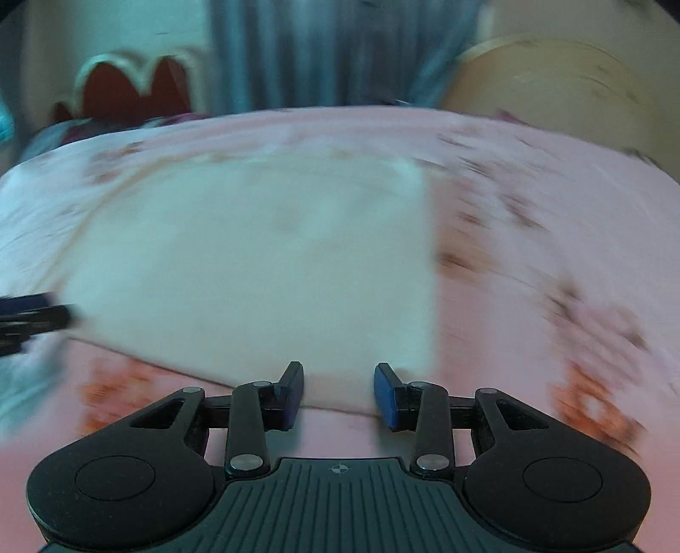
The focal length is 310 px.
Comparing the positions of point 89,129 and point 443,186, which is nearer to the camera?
point 443,186

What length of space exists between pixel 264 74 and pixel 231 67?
186 mm

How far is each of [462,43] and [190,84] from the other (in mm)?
1395

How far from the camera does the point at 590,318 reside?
17.0 cm

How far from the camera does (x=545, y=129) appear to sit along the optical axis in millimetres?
1254

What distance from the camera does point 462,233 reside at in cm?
24.6

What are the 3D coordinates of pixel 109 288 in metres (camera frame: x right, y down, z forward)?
(-0.174, -0.004, 0.196)

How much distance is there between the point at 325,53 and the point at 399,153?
1.261 meters

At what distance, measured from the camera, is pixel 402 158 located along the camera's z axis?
0.332m

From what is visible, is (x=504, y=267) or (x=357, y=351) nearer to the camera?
(x=357, y=351)

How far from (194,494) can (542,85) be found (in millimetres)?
1838

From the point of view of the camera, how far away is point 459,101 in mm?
1268

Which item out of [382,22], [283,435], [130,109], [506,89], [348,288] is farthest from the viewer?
[130,109]

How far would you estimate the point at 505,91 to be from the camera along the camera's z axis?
3.844 ft

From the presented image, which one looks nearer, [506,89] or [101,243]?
[101,243]

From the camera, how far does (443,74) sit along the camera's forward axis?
3.793ft

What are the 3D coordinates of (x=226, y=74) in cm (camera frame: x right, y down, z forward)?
(-56.6, -111.3, 125.9)

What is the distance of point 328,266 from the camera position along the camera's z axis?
0.205 m

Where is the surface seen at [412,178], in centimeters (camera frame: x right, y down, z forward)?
(7.3, -11.2, 29.1)

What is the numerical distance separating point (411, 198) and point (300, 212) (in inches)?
3.83

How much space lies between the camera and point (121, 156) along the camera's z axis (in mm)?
393

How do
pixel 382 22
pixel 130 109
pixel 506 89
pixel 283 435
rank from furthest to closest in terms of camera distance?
pixel 130 109
pixel 506 89
pixel 382 22
pixel 283 435

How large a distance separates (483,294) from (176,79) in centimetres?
187.5
